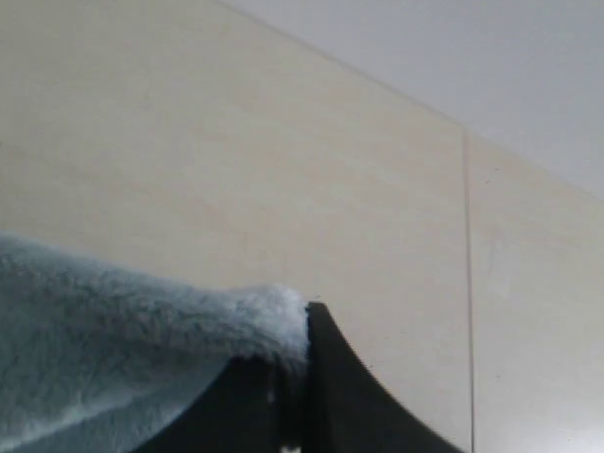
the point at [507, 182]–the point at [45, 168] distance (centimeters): 55.1
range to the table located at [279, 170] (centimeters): 48.5
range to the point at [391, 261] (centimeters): 51.0
